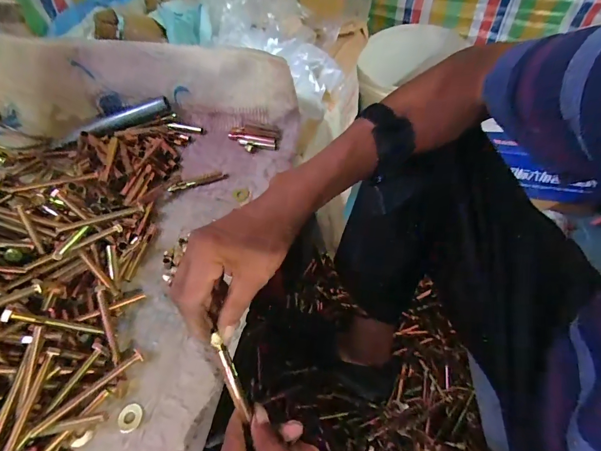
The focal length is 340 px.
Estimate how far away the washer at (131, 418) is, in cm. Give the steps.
Opposite edges: (130, 403), (130, 432)
Physical size ~ 2.8 cm
Size in the image = 432 - 403 = 29 px
Depth = focal length * physical size / size in the image = 340 * 2.8 / 29 = 32.8 cm
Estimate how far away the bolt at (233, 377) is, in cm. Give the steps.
Opposite edges: (213, 332), (248, 422)
Physical size ~ 8.7 cm
Size in the image = sqrt((248 - 213)**2 + (422 - 332)**2) = 97 px
Depth = focal length * physical size / size in the image = 340 * 8.7 / 97 = 30.5 cm
